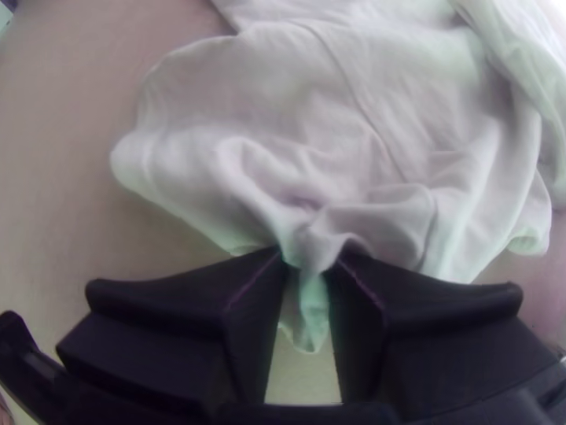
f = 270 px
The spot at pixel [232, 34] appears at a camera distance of 106 millimetres.
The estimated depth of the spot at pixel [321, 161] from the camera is 108 millimetres.
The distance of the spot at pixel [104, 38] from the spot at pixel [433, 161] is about 200 millimetres.
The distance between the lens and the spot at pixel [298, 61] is 105 millimetres.
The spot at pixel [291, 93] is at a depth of 109 millimetres.
